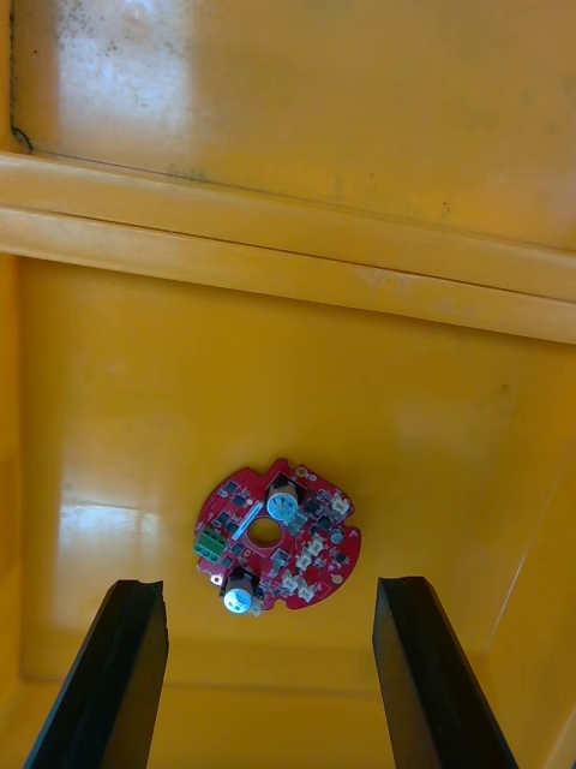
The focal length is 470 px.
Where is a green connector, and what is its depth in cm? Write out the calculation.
Pixel: (207, 543)
Edges: (196, 537), (223, 551)
Size in the image = sqrt((223 - 196)^2 + (551 - 537)^2) = 30 px
Actual size: about 1.7 cm
Distance = focal length * actual size / size in the image = 470 * 1.7 / 30 = 26.6 cm
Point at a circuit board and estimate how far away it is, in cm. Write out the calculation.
Pixel: (311, 554)
Edges: (210, 496), (343, 582)
Size in the image = sqrt((343 - 210)^2 + (582 - 496)^2) = 158 px
Actual size: about 9.1 cm
Distance = focal length * actual size / size in the image = 470 * 9.1 / 158 = 27.1 cm
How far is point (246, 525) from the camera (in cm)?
26.1
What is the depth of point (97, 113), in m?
0.20
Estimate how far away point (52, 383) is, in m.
0.23
